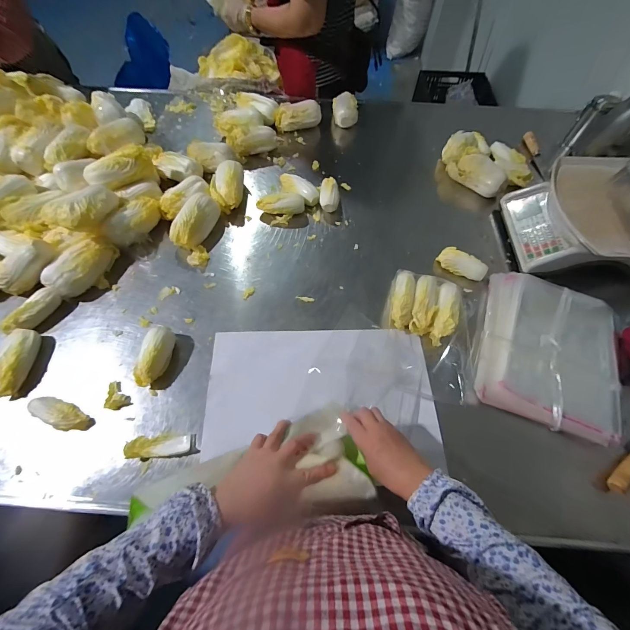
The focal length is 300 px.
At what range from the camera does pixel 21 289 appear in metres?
0.66

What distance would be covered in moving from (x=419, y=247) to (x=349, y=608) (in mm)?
700

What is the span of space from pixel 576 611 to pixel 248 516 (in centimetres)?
33.5

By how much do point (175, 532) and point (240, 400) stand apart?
0.25m

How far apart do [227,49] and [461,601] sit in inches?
60.19

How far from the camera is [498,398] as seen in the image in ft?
1.87

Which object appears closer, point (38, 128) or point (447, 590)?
point (447, 590)

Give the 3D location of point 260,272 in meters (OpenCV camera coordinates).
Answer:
(-0.128, -0.100, 0.717)

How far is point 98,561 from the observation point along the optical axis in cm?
31.2

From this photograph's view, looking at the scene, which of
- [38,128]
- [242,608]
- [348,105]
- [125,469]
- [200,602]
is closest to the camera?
[242,608]

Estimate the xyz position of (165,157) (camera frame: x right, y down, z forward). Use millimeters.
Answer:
(-396, -416, 806)

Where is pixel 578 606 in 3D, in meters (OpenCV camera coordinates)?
(0.242, 0.268, 0.280)

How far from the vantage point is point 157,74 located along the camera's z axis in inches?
49.80

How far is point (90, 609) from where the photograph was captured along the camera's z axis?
285 mm

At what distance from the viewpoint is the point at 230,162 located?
791 millimetres

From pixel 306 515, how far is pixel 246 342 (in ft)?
1.06

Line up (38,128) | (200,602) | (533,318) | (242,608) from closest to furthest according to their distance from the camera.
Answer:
(242,608) → (200,602) → (533,318) → (38,128)

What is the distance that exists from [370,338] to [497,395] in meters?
0.26

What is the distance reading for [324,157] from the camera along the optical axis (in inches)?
35.60

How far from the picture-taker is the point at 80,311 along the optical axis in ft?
2.21

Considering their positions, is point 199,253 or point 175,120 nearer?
point 199,253

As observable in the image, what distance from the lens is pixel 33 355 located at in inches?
23.66

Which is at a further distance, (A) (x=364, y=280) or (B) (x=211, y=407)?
(A) (x=364, y=280)
